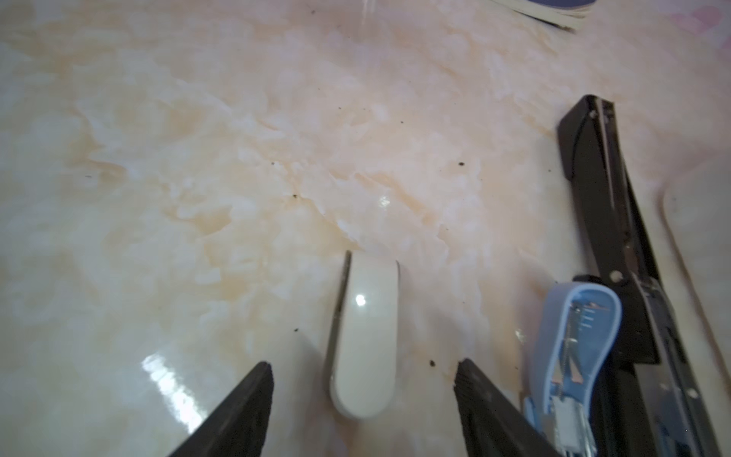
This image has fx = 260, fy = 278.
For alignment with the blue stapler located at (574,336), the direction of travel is right.
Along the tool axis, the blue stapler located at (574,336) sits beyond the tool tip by 2.6 centimetres.
